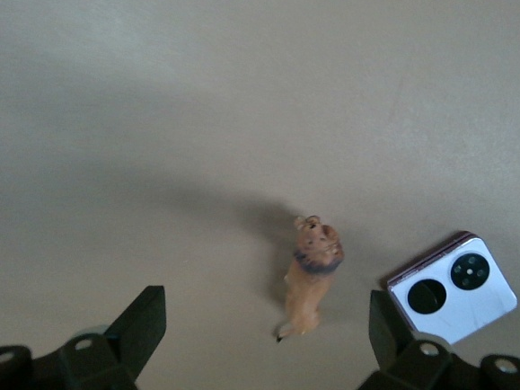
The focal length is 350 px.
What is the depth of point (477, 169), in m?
0.281
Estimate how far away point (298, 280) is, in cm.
24.4
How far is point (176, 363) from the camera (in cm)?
30.5
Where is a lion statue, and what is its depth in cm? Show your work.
Pixel: (310, 277)
Edges: (285, 276), (330, 284)
Span in the image = √((330 - 285)² + (284 - 276)²) = 46 px
True span ≈ 3.3 cm
Distance = focal length × true span / span in the image = 350 × 3.3 / 46 = 25.1 cm
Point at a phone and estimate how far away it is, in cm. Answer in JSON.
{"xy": [453, 286], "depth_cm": 28.2}
